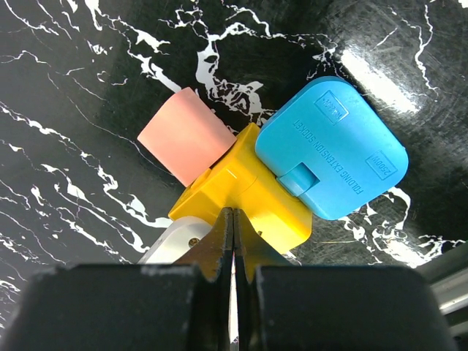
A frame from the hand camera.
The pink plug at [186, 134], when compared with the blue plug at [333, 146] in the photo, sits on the left.
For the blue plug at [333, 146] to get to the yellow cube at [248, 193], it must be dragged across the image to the left.
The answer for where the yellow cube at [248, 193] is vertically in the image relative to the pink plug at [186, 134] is down.
